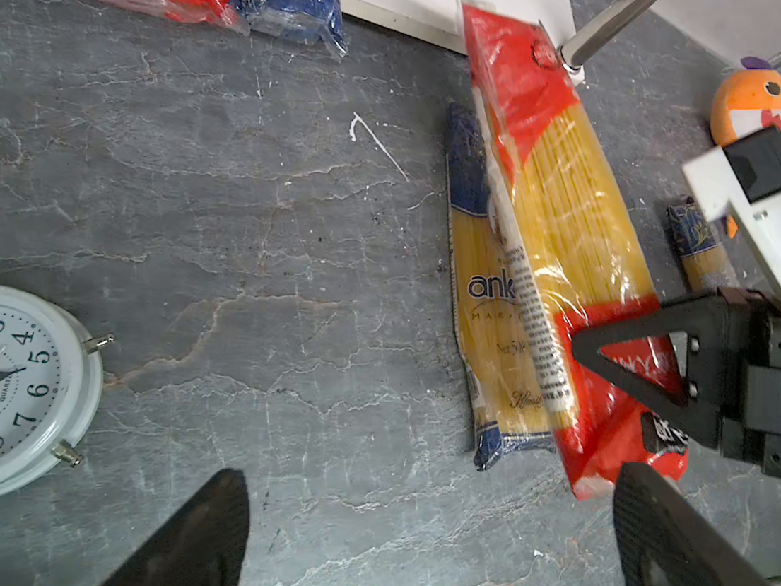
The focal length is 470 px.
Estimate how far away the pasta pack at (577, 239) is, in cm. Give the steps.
True span ~ 7.9 cm
Edge pixels: (507, 258), (632, 225)
Apparent span = sqrt((632 - 507)**2 + (258 - 225)**2) = 129 px
Distance = focal length * true span / apparent span = 470 * 7.9 / 129 = 28.8 cm
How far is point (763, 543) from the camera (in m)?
0.494
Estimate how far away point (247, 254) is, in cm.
31.4
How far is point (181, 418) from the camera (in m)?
0.268
